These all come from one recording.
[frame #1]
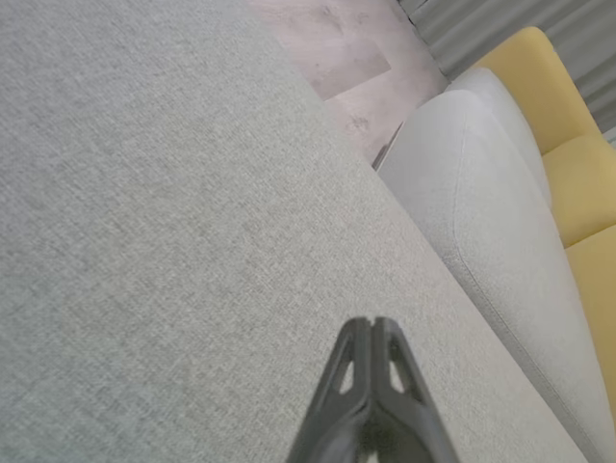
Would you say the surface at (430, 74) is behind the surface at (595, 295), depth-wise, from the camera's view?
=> Yes
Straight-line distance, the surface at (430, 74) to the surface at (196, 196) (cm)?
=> 309.3 centimeters
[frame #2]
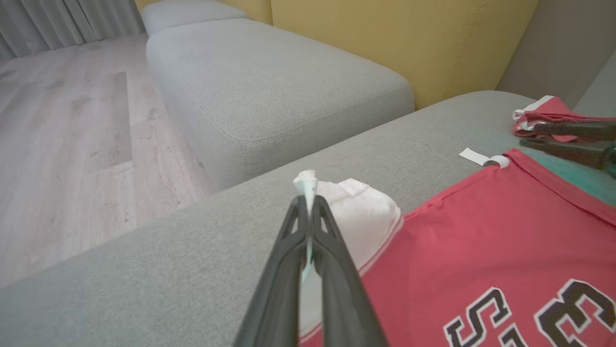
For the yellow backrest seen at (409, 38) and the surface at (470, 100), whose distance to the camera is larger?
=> The yellow backrest seen at (409, 38)
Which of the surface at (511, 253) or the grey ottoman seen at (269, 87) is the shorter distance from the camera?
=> The surface at (511, 253)
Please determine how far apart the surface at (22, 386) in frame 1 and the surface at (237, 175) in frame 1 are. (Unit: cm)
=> 13.0 centimeters
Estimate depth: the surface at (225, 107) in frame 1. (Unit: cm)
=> 25.2 centimeters
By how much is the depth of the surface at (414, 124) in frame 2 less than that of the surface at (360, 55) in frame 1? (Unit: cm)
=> 154.0 centimeters
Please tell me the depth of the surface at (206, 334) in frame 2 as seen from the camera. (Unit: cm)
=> 17.7 centimeters
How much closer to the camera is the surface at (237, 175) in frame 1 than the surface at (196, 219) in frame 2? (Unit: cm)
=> 4.7 centimeters
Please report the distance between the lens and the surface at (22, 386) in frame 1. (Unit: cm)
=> 11.8 centimeters
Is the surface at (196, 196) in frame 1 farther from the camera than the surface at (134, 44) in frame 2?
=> No
